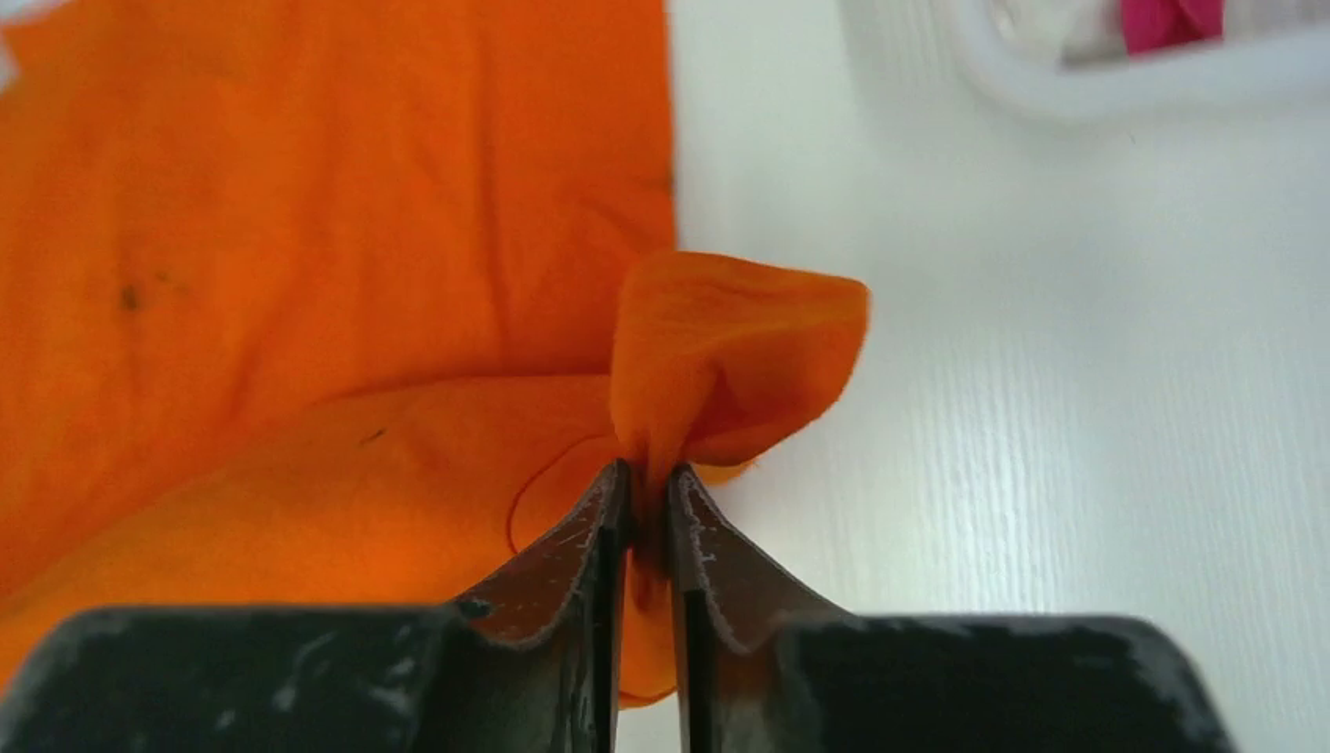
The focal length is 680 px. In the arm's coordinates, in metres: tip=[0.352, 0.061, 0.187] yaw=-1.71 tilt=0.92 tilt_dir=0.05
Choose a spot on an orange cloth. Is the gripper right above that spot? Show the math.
Orange cloth: pixel (363, 317)
Going straight down, the gripper lands at: (647, 474)
Error right in the image ≈ -0.203 m
Error up in the image ≈ 0.060 m
Image right, in the arm's axes = (cos(yaw), sin(yaw)) = (cos(-1.71), sin(-1.71)) = (-0.139, -0.990)
Image up, in the arm's axes = (-sin(yaw), cos(yaw)) = (0.990, -0.139)
Move = error right × image right + error up × image up = -0.203 × (-0.139, -0.990) + 0.060 × (0.990, -0.139) = (0.088, 0.193) m
Target = tip + move = (0.352, 0.061) + (0.088, 0.193) = (0.440, 0.254) m
Length of the move = √(0.088² + 0.193²) = 0.212 m
Lined up (within 0.02 m)? 0.212 ≥ 0.02, so no
